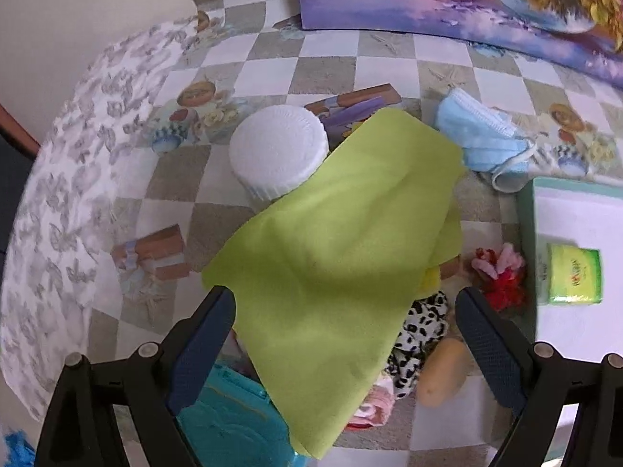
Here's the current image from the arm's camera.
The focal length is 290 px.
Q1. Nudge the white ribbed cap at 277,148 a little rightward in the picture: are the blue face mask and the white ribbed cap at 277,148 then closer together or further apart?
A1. Closer together.

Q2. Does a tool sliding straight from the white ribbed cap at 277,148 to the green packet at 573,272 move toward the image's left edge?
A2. No.

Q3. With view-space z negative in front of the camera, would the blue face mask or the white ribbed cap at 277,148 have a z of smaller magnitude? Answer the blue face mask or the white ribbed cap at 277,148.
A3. The white ribbed cap.

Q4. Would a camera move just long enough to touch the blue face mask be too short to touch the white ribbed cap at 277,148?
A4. No.

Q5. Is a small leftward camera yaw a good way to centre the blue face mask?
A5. No.

